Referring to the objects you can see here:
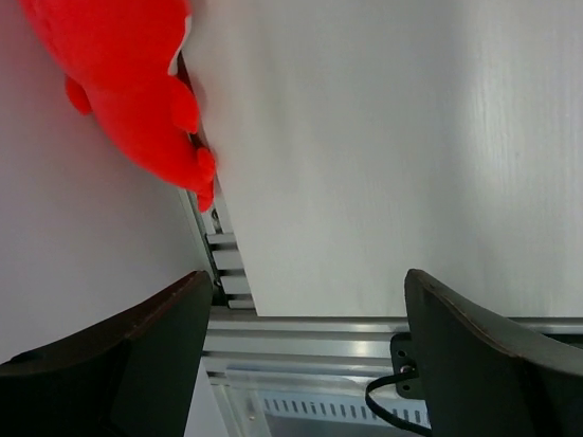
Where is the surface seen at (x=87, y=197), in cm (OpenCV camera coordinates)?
(-16.1, -1.7, 33.0)

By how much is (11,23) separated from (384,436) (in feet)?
1.574

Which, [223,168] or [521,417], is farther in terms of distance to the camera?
[223,168]

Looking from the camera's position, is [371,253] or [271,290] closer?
[371,253]

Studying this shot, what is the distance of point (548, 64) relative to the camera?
0.250m

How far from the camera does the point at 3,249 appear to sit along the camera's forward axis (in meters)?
0.267

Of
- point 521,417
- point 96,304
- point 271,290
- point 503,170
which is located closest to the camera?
point 521,417

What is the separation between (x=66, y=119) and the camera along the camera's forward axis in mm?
316

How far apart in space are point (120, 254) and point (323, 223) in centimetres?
17.5

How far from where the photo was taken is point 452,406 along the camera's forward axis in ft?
0.319

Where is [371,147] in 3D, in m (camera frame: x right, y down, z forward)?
(0.060, -0.052, 0.306)

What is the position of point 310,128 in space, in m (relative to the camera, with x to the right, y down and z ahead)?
(0.015, -0.068, 0.314)

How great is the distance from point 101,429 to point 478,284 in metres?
0.311

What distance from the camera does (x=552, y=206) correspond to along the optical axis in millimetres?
282

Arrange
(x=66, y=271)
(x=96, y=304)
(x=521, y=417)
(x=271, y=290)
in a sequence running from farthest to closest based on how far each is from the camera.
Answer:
(x=271, y=290) → (x=96, y=304) → (x=66, y=271) → (x=521, y=417)

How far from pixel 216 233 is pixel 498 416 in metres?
0.352

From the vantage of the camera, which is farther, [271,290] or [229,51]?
[271,290]

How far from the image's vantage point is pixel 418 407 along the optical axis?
1.281 ft

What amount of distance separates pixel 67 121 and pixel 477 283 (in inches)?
13.47

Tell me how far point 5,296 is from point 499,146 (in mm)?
341

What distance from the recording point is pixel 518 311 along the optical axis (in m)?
0.322

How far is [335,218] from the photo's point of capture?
1.112ft

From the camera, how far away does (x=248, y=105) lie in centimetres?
32.2
